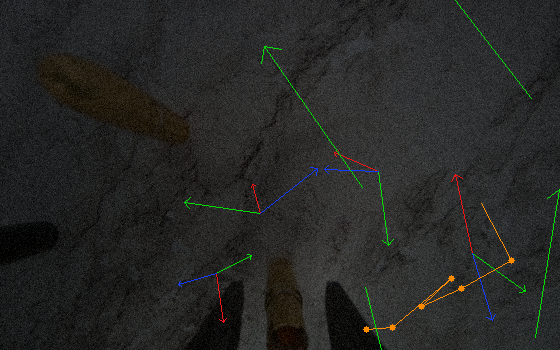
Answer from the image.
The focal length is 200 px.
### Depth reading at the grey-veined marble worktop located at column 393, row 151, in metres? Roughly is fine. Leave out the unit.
0.14

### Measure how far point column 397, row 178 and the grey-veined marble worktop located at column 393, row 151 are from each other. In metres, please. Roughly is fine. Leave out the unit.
0.02

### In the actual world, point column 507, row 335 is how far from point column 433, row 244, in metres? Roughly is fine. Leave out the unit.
0.08

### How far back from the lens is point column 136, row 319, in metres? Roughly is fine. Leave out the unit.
0.13

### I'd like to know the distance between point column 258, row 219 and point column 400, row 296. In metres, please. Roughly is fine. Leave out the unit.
0.11

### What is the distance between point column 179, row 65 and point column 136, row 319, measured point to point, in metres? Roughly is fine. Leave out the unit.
0.16

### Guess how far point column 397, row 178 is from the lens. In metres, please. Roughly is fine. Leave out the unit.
0.14

